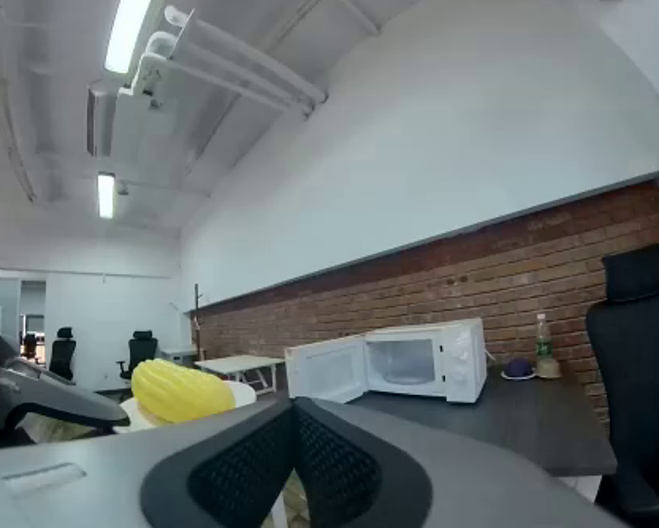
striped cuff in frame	Nope.
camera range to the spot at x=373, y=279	1.5 metres.
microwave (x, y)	x=434, y=359
